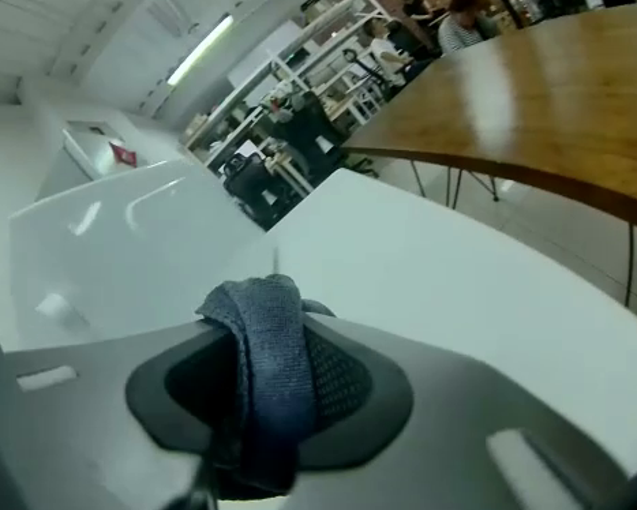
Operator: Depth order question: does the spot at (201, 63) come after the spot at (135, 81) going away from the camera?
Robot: yes
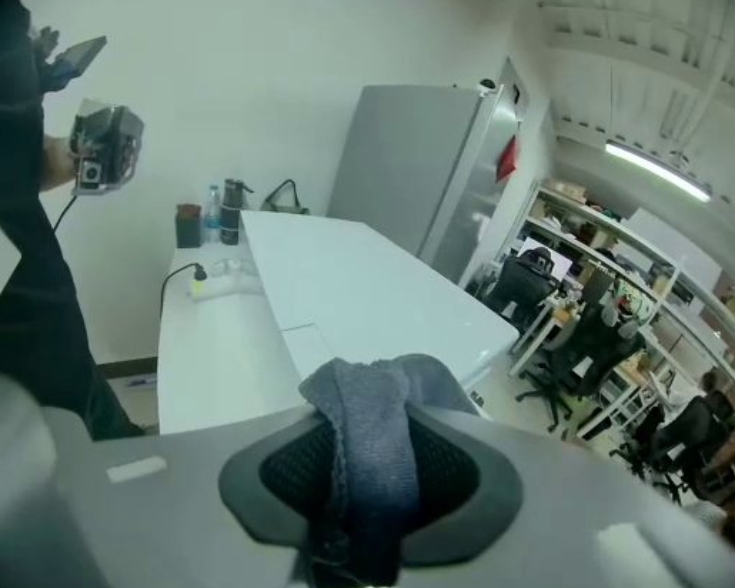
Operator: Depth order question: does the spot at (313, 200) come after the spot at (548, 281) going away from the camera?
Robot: no
